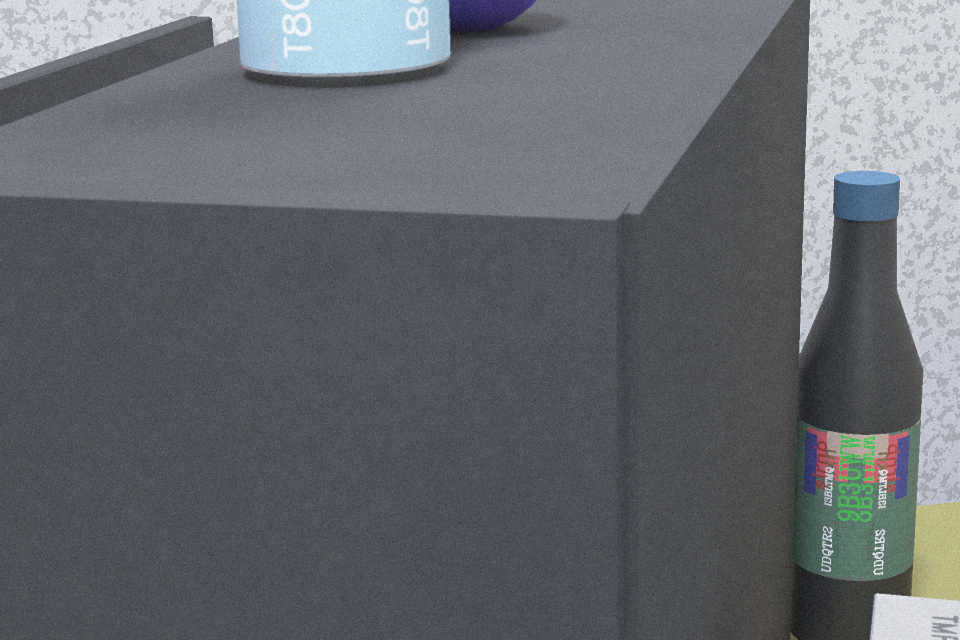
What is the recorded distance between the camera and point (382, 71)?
1.716 feet

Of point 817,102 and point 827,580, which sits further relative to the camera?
point 817,102

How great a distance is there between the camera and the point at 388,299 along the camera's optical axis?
1.242 feet

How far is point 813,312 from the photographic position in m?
1.221

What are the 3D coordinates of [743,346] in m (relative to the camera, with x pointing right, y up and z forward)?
(0.088, -0.009, 0.580)

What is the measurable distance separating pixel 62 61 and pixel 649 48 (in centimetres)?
25.7

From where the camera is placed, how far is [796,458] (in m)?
0.846

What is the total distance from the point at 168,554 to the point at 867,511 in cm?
48.9

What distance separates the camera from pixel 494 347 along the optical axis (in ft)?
1.231

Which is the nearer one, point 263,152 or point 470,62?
point 263,152

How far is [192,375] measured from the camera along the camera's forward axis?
0.397m

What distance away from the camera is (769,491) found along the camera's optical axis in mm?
707

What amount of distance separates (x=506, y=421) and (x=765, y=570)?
1.166 feet

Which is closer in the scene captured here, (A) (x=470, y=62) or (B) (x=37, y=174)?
(B) (x=37, y=174)

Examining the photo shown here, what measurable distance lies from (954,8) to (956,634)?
71.3 centimetres

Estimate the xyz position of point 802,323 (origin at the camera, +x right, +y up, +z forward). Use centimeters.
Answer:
(22.6, -0.2, 122.2)

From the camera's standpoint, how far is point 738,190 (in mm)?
542

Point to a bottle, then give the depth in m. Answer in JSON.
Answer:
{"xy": [856, 425], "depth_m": 0.815}
